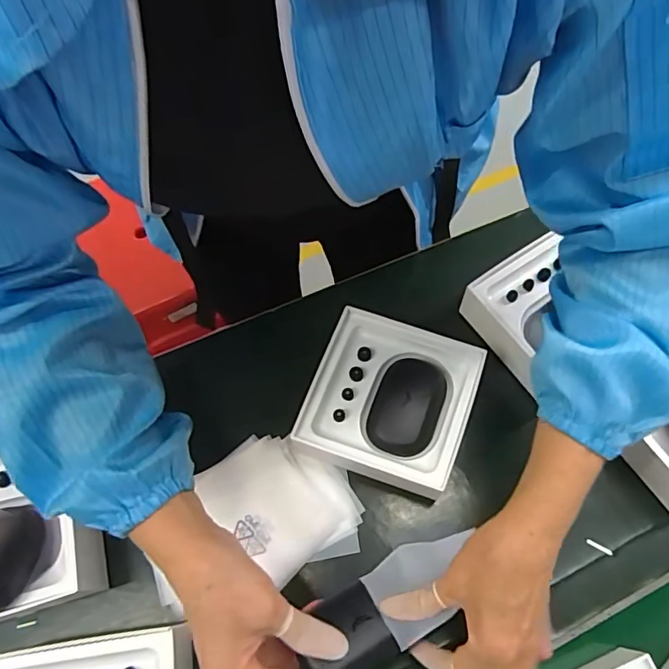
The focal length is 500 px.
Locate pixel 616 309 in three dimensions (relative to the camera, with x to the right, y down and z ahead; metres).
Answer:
(0.167, -0.013, 0.285)

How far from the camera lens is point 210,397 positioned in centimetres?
58.3

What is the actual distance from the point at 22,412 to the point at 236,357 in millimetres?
309

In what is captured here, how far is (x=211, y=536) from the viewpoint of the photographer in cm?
31.5

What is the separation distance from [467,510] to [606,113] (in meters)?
0.359

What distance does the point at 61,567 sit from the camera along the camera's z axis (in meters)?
0.384

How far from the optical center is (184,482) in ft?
1.105

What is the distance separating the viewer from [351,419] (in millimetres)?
431

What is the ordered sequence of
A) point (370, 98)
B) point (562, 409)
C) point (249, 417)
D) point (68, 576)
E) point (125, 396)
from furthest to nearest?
point (249, 417)
point (68, 576)
point (125, 396)
point (562, 409)
point (370, 98)

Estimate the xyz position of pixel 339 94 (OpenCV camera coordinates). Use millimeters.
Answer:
(4, -103, 241)

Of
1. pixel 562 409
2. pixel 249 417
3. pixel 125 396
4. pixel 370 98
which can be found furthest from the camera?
pixel 249 417

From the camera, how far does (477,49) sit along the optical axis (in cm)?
20.9

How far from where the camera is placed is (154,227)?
0.607m

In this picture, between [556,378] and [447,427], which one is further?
[447,427]

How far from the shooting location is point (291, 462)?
444 millimetres

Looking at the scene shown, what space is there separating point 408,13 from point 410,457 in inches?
12.10

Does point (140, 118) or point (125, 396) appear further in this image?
point (125, 396)

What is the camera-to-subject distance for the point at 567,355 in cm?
28.7

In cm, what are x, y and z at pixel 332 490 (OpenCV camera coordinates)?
(-0.1, 13.9, 42.5)

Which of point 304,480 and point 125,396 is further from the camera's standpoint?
point 304,480

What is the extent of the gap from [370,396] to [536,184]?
8.36 inches

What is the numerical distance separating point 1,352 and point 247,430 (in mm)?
296

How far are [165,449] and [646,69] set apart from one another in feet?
1.064
